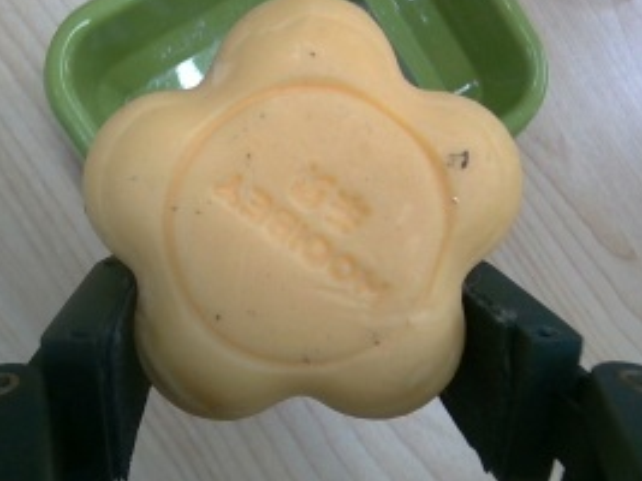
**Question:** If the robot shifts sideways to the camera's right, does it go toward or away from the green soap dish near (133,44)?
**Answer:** away from

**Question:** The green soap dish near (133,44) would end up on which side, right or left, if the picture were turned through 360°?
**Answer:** left

